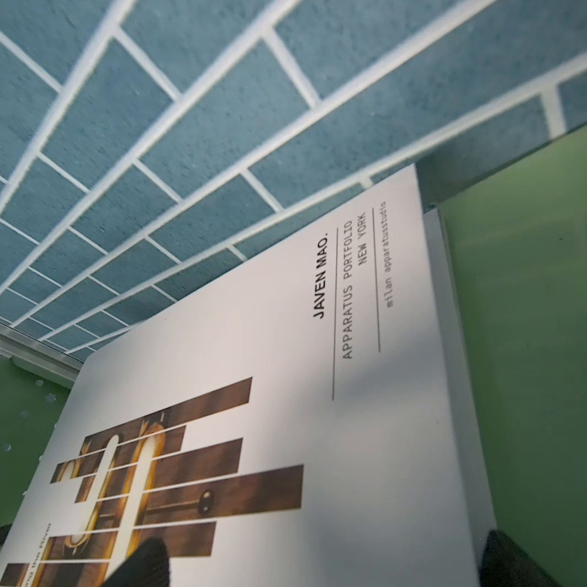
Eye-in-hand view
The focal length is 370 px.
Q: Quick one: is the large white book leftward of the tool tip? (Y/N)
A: Y.
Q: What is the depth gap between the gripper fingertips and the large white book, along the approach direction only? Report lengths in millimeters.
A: Around 67 mm.
